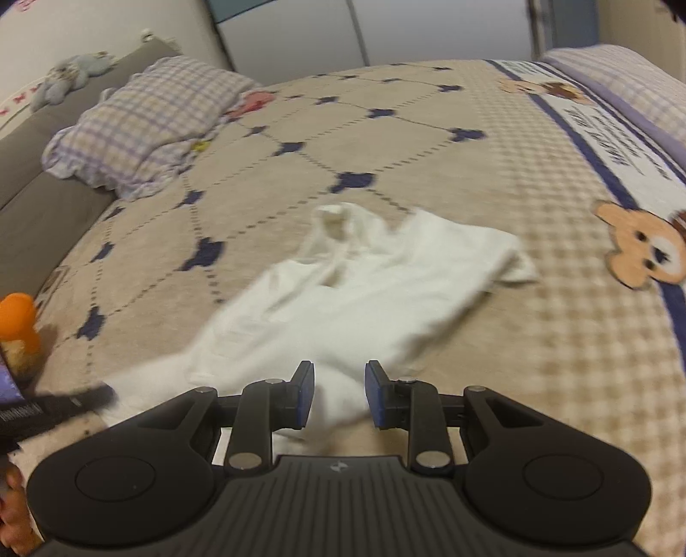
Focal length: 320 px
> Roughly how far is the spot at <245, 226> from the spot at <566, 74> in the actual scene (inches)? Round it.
41 in.
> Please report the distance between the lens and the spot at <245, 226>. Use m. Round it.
0.38 m.
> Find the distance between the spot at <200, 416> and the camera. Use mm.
72 mm.
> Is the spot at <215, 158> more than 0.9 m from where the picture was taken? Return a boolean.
False
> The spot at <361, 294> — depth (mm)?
186 mm.
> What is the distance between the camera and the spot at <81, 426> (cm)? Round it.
23 cm.
